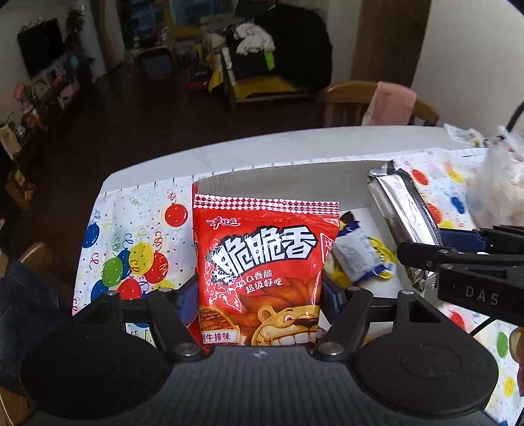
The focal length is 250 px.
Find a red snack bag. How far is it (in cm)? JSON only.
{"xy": [262, 253], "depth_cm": 13.6}
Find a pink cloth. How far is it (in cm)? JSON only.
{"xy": [392, 104], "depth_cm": 69.1}
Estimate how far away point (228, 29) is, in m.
1.536
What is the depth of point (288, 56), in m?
1.509
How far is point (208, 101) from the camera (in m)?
2.058
